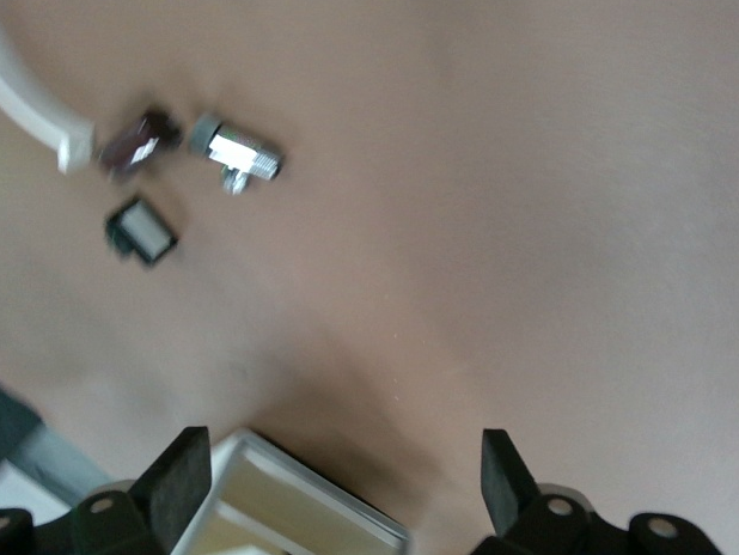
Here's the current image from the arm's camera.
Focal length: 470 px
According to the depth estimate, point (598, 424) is 0.38 m from the camera.
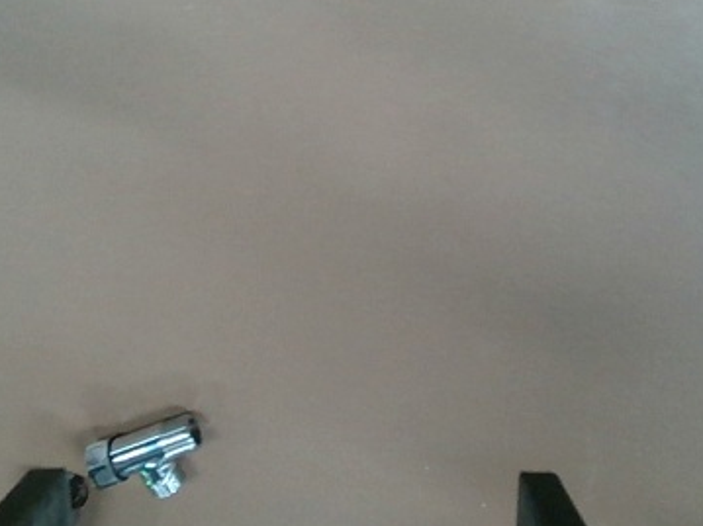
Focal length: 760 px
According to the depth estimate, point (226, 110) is 0.34 m from the camera.
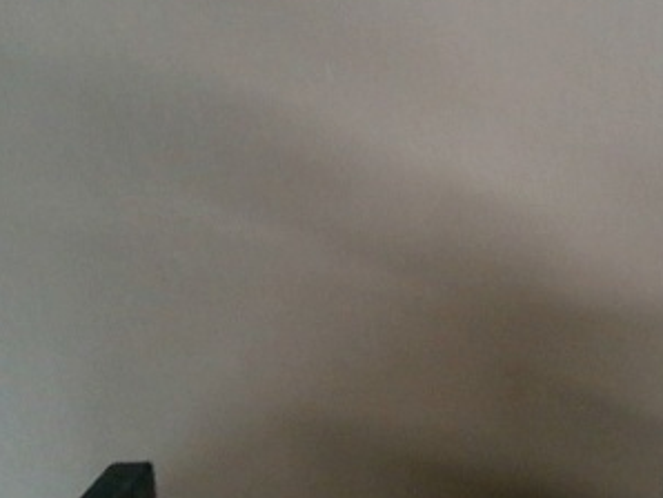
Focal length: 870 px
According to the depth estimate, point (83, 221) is 0.29 m from the camera.
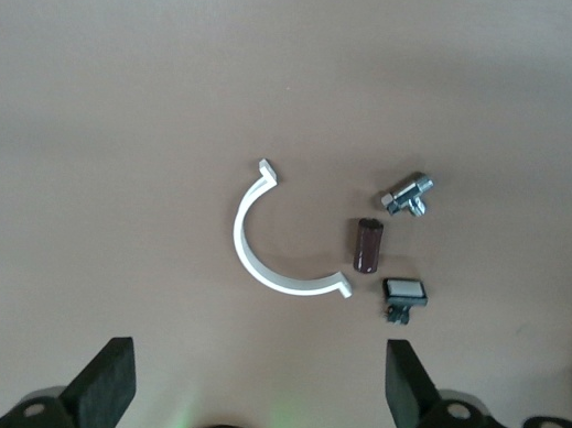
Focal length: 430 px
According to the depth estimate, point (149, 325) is 0.60 m from the camera.
